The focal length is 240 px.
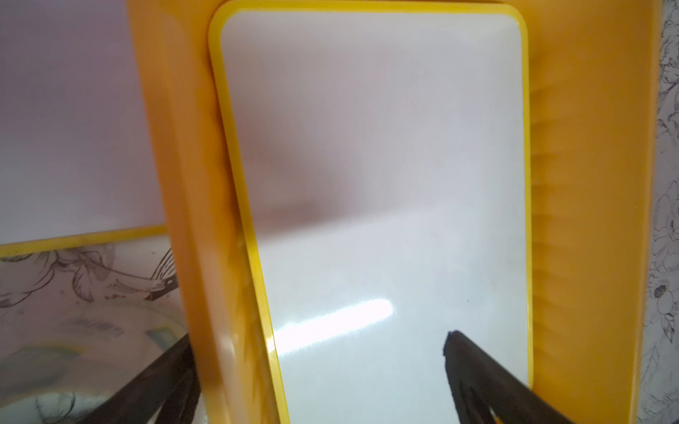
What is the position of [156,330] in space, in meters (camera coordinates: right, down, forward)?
(-0.105, 0.064, 0.135)

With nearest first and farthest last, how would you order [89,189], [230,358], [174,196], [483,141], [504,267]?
[174,196]
[230,358]
[89,189]
[483,141]
[504,267]

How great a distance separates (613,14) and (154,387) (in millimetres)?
260

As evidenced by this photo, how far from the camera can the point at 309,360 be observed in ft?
0.513

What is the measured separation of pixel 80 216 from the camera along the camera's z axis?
11.7 cm

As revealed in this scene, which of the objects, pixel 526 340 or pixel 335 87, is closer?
pixel 335 87

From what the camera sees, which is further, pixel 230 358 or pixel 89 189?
pixel 89 189

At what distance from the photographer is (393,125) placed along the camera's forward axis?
0.478ft

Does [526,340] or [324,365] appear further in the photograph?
[526,340]

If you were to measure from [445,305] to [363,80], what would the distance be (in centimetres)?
15.3

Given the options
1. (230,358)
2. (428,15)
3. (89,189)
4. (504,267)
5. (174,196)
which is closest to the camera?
(174,196)

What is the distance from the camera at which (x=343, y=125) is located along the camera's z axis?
137 mm

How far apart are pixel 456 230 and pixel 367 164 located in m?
0.078

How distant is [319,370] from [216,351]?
0.104m

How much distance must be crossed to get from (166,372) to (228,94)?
0.113 meters

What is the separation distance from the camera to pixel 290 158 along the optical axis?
0.134 m

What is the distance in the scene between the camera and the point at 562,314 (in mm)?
188

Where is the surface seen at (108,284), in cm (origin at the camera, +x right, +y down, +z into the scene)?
(-12.5, 3.7, 12.5)

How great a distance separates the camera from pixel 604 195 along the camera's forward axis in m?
0.157

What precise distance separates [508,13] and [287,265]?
210mm

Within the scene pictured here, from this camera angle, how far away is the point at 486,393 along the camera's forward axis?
76 mm

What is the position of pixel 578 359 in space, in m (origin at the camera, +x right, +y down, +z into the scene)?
(0.173, 0.100, 0.187)

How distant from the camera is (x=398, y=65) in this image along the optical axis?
0.141 m
